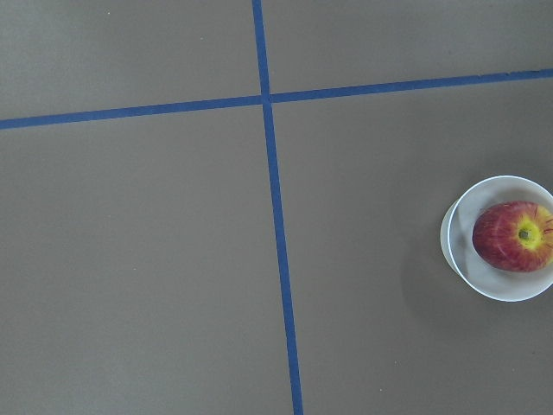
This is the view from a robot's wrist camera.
In this picture, how far from the camera is point <492, 339>?
a. 69.7 cm
b. 42.6 cm
Answer: b
Quick one: depth of point <344, 278>?
a. 14.5 cm
b. 20.8 cm
c. 42.7 cm
d. 29.8 cm
Answer: c
distance camera point <345, 319>
a. 42.5 cm
b. 21.2 cm
Answer: a
What's the camera's distance to point <366, 268>?
a. 42.8 cm
b. 80.8 cm
Answer: a
Report the depth value at point <46, 240>.
a. 27.5 cm
b. 42.4 cm
Answer: b
Along the viewing direction, how far away is point <126, 63>?
a. 43.6 cm
b. 187.7 cm
c. 90.4 cm
d. 389.5 cm
Answer: a
I'd like to know the distance between point <492, 339> and point <533, 311>.
a. 9.3 cm
b. 5.3 cm
Answer: b
